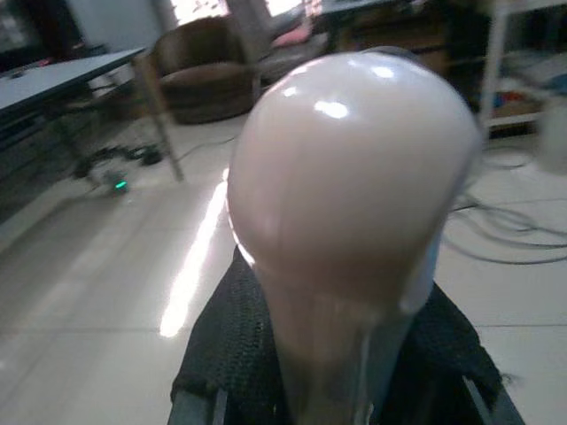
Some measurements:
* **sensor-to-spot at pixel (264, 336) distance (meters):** 0.06
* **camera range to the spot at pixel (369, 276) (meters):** 0.05
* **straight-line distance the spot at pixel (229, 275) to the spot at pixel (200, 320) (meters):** 0.01
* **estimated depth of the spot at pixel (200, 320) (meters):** 0.07
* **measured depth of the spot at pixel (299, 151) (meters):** 0.05
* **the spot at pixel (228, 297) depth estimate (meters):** 0.06
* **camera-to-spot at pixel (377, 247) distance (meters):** 0.05
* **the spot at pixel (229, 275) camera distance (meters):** 0.07
